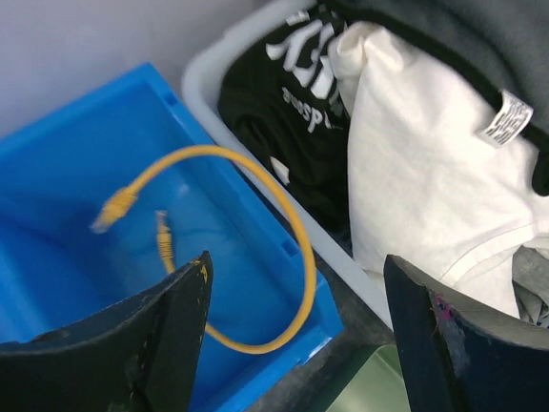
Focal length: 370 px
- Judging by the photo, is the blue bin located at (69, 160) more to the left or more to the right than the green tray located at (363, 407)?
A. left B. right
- A.
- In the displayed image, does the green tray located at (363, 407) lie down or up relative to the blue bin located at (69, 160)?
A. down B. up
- A.
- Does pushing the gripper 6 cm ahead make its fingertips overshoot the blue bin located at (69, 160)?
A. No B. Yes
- A.
